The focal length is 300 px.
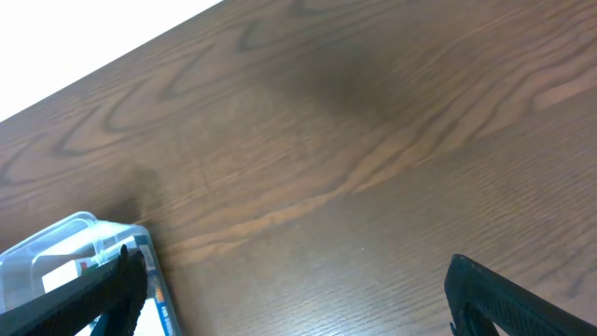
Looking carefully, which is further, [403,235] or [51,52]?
[51,52]

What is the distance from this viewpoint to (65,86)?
1.623 ft

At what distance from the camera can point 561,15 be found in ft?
1.153

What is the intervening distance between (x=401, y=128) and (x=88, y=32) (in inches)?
17.68

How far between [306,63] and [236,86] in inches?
4.05

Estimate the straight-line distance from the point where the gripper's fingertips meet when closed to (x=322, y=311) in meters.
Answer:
0.280

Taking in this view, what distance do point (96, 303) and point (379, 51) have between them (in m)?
0.398

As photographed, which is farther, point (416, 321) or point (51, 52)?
point (51, 52)

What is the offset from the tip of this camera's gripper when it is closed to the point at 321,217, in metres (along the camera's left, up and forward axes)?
(-0.031, -0.025, 0.269)

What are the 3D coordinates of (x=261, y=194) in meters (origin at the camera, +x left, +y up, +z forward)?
(0.043, -0.035, 0.385)

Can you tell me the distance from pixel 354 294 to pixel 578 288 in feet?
0.714

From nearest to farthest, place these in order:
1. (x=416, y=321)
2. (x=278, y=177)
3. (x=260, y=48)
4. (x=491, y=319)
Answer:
(x=491, y=319), (x=416, y=321), (x=278, y=177), (x=260, y=48)

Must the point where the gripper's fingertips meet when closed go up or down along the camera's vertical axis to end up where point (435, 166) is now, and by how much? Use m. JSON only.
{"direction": "up", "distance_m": 0.035}

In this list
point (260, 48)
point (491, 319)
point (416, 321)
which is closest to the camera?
point (491, 319)

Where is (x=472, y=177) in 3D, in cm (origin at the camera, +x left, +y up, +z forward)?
(-19.8, -1.2, 33.6)

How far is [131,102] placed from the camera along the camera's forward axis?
1.506 ft

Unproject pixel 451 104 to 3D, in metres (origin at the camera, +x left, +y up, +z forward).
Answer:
(-0.185, 0.074, 0.357)

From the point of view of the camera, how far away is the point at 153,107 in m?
0.448

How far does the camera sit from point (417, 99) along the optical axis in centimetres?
36.7

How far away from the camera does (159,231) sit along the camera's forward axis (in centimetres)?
40.5

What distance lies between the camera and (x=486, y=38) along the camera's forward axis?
0.364 meters

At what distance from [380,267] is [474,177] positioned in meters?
0.145

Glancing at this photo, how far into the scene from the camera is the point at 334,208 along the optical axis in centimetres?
36.2

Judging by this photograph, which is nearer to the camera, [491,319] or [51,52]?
[491,319]

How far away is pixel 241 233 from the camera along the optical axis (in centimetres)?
38.1

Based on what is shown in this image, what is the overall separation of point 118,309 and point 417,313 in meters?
0.321

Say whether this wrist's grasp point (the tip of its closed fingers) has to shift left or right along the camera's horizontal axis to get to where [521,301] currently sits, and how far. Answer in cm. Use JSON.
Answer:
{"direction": "right", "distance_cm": 4.9}
